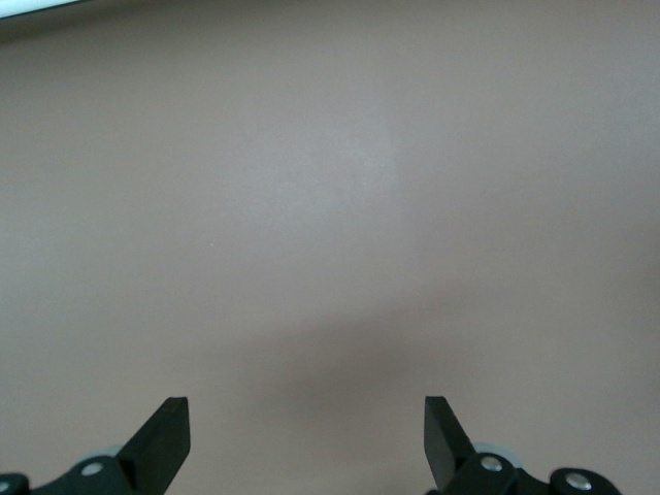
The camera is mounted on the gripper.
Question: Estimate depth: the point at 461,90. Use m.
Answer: 0.544 metres

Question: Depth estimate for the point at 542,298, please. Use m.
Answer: 0.556 metres

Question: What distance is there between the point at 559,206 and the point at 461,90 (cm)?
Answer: 21.1 centimetres

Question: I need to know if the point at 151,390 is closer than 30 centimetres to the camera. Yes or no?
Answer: no

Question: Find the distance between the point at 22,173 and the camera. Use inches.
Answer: 21.6 inches

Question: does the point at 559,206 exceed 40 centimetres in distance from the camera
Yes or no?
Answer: yes

